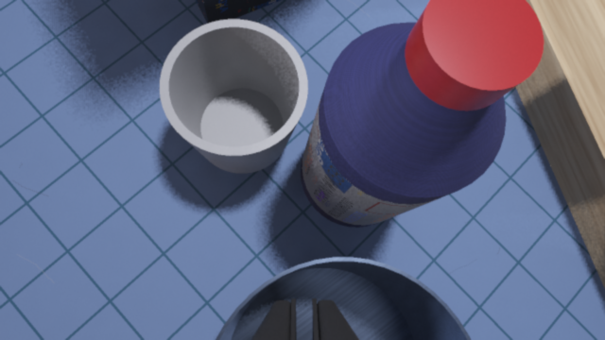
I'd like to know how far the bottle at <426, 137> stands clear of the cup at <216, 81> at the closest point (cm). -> 0.6 cm
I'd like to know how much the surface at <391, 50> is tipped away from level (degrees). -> 58 deg
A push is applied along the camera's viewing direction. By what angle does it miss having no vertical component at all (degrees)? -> 76 deg
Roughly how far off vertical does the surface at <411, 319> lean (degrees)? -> 3 deg
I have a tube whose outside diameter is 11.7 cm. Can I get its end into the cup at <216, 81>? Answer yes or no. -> No
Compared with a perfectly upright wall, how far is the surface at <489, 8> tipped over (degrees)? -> 90 deg
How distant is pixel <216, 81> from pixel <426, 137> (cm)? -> 15.0 cm
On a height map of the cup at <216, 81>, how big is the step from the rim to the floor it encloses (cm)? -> 5.8 cm
